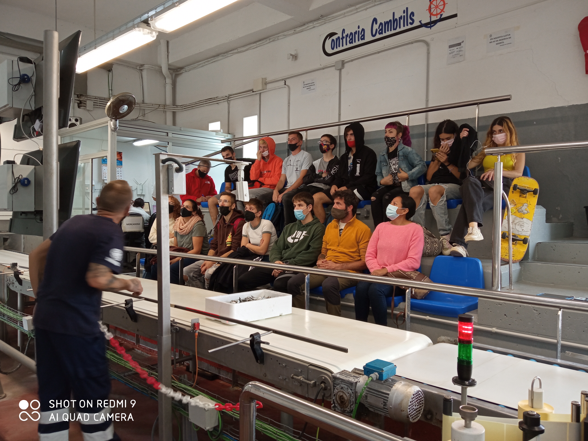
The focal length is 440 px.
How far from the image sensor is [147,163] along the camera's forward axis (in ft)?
30.0

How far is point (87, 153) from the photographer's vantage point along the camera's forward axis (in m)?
7.07

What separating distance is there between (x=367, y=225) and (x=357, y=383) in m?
3.22

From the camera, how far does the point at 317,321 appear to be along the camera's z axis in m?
2.17

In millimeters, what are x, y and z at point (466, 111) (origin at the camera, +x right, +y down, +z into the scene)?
(1964, -1249, 5035)

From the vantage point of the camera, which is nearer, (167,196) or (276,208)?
(167,196)

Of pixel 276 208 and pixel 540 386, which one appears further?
pixel 276 208

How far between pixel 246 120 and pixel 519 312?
6.35 meters

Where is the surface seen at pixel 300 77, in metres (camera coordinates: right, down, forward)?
(0.10, -2.26, 6.99)

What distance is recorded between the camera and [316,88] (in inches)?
265

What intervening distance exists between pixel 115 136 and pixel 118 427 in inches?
189

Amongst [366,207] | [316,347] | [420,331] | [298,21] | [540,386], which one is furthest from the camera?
[298,21]

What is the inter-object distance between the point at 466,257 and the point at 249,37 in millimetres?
5772

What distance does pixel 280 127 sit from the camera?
24.1 feet

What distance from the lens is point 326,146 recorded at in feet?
17.8

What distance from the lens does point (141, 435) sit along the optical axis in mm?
2607

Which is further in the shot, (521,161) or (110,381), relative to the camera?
(521,161)

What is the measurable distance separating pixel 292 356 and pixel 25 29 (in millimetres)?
8528

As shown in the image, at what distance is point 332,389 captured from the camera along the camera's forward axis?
4.75 ft

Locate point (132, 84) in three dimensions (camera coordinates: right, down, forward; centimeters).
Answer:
(-331, -280, 907)

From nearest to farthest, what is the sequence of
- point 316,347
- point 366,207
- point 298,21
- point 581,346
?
point 316,347
point 581,346
point 366,207
point 298,21

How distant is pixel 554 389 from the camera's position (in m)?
1.41

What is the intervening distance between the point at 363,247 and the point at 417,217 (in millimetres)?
700
